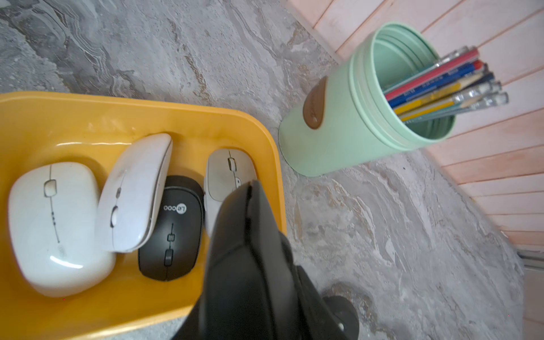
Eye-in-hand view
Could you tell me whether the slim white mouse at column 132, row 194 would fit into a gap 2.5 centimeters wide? Nope.
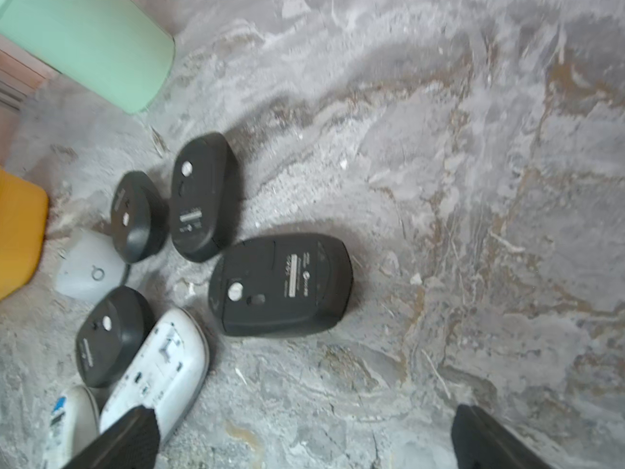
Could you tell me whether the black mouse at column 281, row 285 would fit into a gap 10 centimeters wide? Yep.
